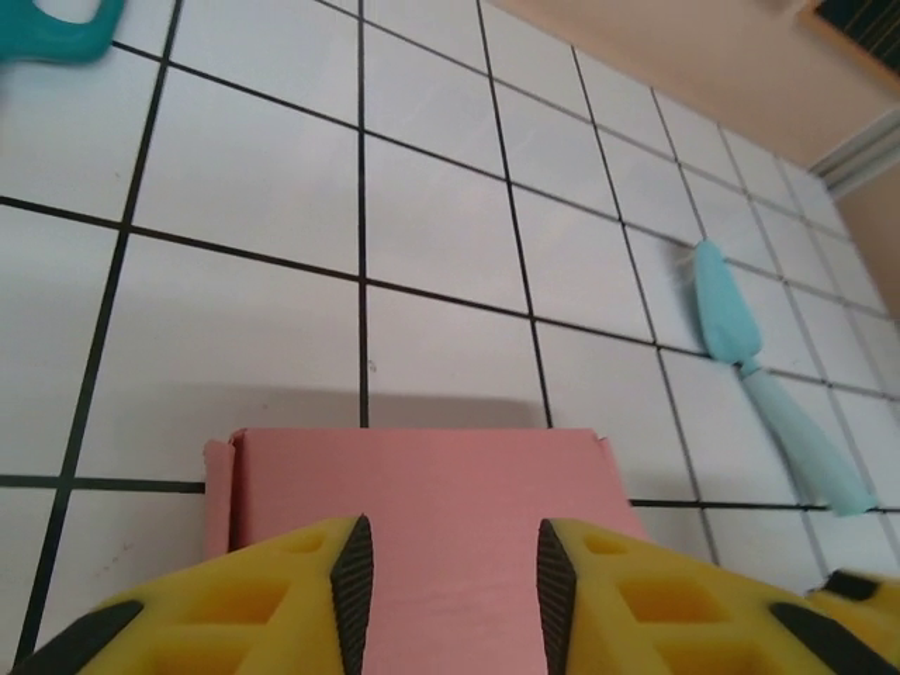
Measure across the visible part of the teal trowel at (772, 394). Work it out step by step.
Physical span: about 18.0 cm
Edges: (694, 270), (848, 514)
Span in pixels = sqrt((848 - 694)^2 + (514 - 270)^2) = 289 px
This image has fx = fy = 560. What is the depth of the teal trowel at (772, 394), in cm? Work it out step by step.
Distance from the camera = focal length * physical span / span in pixels = 560 * 18.0 / 289 = 34.9 cm
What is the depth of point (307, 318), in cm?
24.0
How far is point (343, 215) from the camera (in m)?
0.275
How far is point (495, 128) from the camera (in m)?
0.374
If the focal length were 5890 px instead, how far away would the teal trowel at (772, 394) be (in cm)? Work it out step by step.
Distance from the camera = focal length * physical span / span in pixels = 5890 * 18.0 / 289 = 366.9 cm
